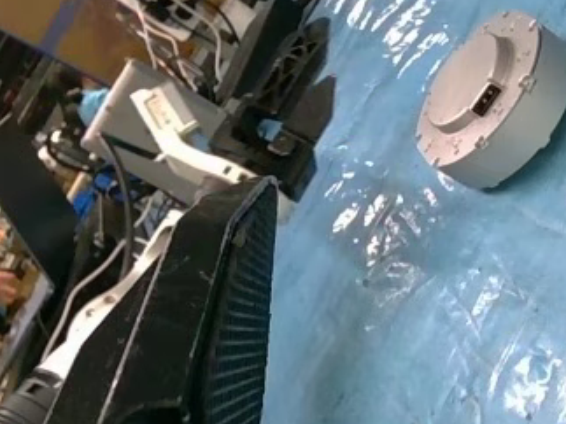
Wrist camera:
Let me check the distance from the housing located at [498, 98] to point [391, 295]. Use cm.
Approx. 12.9 centimetres
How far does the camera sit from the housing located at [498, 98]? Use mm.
Approx. 301 millimetres
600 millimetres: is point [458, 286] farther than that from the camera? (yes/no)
No
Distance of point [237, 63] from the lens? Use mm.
Approx. 942 millimetres
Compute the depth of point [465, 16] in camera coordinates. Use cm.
Approx. 46.1 centimetres
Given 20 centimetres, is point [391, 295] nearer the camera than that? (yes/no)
No
